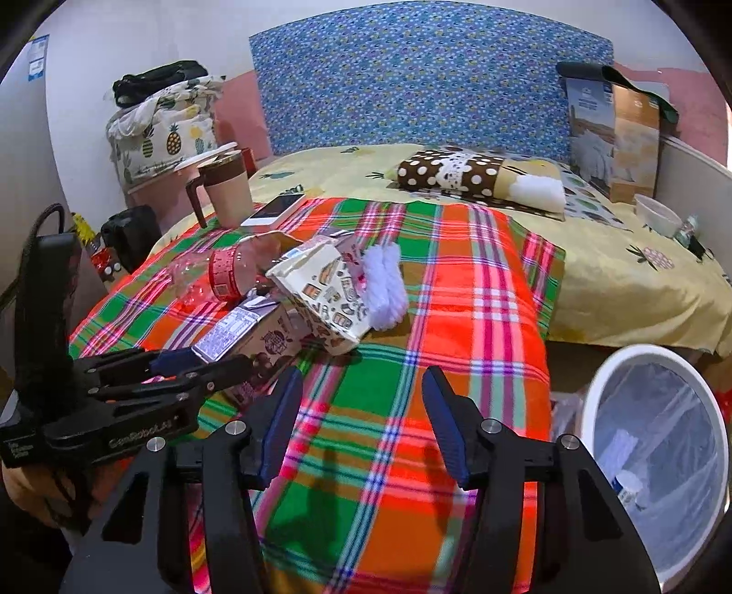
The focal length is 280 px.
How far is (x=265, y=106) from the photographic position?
2.628 feet

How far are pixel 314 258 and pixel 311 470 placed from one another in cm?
10.9

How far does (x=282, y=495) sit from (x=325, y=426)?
3.9 centimetres

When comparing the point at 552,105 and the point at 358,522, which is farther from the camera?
the point at 552,105

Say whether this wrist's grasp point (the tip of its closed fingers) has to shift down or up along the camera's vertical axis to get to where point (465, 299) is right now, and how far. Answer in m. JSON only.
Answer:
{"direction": "up", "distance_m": 0.044}

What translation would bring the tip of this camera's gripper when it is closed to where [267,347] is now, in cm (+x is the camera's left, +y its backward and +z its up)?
(4.8, -1.3, 1.8)

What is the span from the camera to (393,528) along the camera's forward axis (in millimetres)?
85

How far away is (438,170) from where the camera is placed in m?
0.460

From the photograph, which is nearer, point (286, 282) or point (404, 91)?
point (286, 282)

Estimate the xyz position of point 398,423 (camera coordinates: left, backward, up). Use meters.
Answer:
(-0.018, -0.120, -0.051)

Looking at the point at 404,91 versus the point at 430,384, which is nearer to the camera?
the point at 430,384

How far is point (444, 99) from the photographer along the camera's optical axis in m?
0.678

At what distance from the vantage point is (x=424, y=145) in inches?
30.73

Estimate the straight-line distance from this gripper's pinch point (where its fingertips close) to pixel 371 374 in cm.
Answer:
1.5

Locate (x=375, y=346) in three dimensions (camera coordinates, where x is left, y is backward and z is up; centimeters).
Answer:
(-0.9, -15.5, -1.9)

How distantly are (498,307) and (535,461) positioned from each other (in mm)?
119

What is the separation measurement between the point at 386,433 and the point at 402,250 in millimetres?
153

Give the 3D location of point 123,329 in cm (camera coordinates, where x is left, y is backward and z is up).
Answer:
(22.2, -19.9, -1.7)

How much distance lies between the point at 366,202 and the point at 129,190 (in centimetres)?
83.6

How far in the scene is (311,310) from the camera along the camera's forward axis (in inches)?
5.51

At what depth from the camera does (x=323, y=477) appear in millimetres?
104

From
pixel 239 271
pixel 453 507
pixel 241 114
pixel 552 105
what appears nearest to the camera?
pixel 453 507

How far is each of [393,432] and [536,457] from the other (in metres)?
0.067

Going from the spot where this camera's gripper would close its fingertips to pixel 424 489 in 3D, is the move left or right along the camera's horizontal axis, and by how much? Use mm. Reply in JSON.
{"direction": "right", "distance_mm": 26}

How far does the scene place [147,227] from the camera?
2.151 feet

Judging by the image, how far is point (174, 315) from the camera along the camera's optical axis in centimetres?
20.2

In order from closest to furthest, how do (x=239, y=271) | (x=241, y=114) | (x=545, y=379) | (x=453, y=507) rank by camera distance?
(x=453, y=507) → (x=545, y=379) → (x=239, y=271) → (x=241, y=114)
